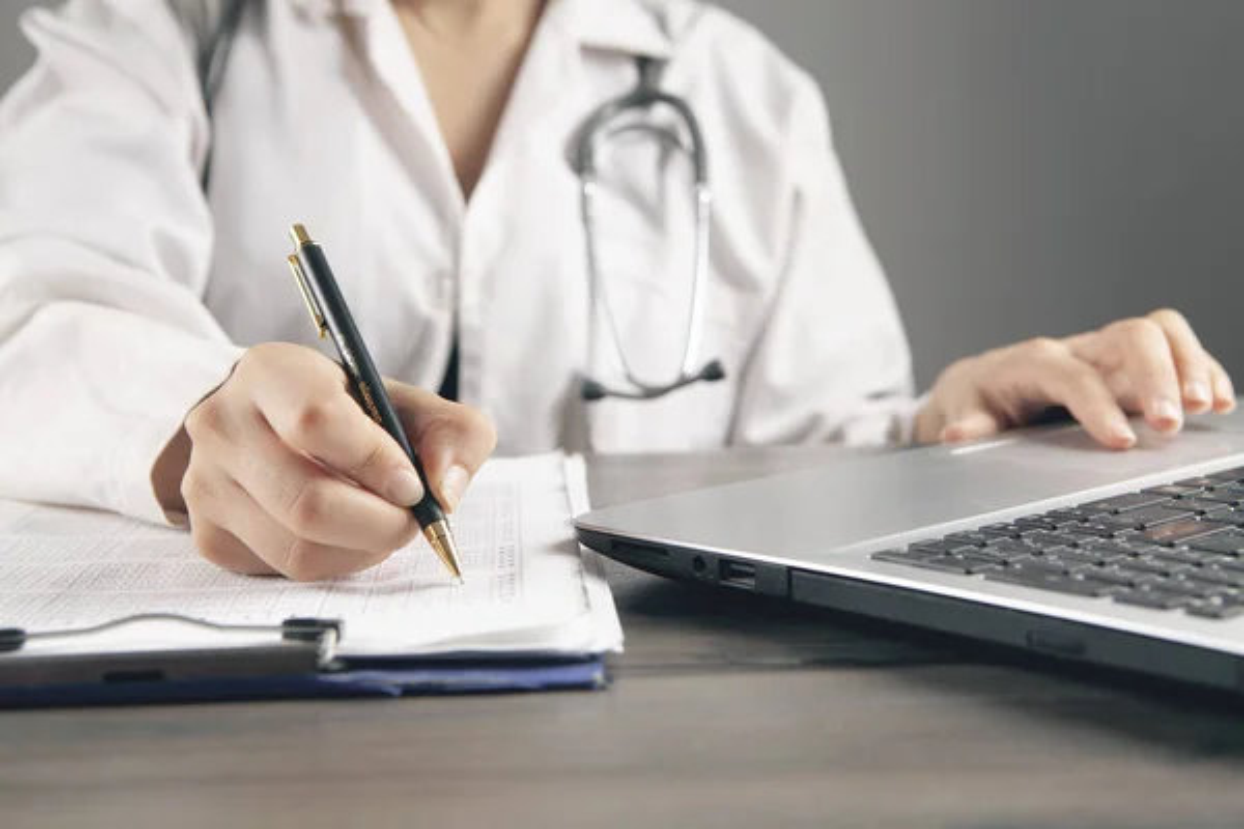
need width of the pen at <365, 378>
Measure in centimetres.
0.9 centimetres
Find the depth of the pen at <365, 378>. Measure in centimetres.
68.4 centimetres
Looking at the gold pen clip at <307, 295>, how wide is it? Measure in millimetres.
4 millimetres
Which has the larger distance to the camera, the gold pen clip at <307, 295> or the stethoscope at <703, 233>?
the stethoscope
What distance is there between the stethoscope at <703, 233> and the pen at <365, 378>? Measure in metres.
0.583 metres
